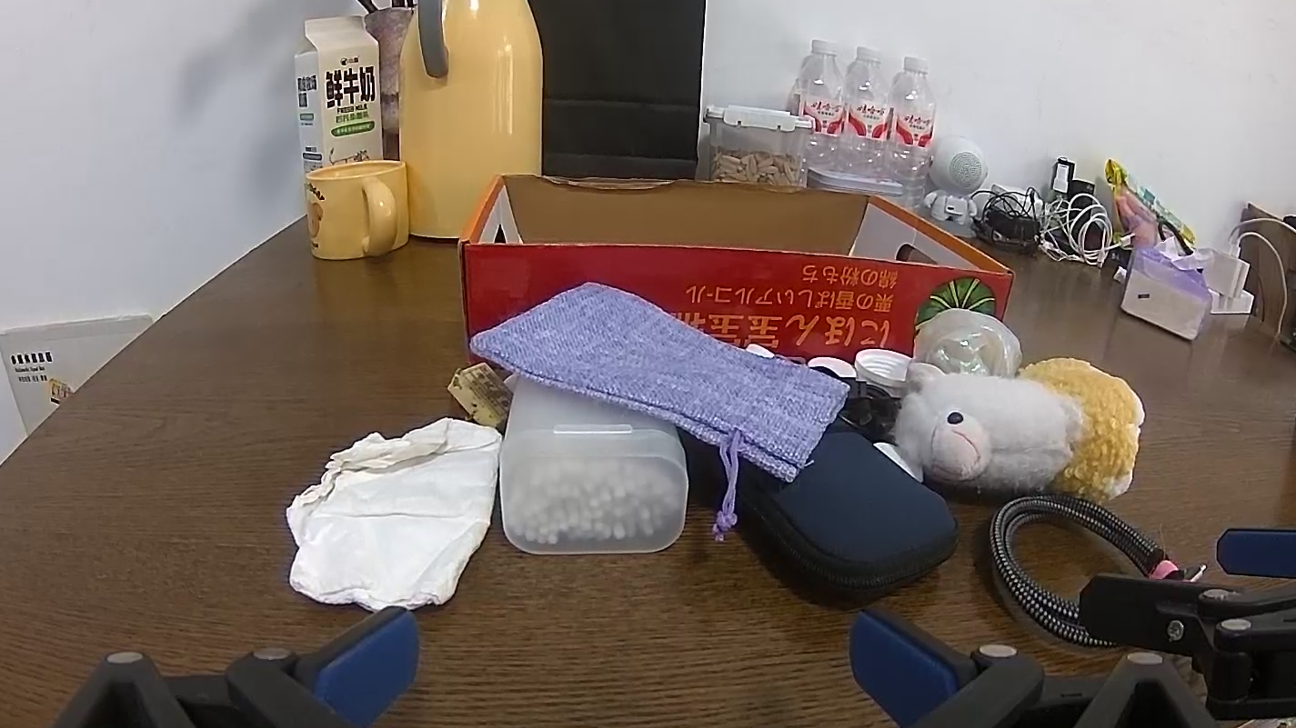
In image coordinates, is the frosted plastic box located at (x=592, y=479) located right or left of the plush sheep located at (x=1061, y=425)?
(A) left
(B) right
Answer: (A) left
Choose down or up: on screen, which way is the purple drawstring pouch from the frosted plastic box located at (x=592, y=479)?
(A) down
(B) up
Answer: (B) up
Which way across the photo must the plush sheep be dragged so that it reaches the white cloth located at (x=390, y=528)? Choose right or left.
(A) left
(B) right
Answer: (A) left
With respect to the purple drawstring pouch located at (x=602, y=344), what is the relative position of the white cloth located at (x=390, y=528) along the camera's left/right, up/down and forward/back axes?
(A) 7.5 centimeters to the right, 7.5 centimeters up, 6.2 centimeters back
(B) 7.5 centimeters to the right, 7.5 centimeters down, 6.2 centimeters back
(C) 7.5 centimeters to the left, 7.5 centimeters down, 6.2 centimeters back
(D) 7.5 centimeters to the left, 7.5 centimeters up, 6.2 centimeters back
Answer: (C) 7.5 centimeters to the left, 7.5 centimeters down, 6.2 centimeters back
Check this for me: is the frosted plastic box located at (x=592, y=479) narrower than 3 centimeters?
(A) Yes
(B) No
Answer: (B) No
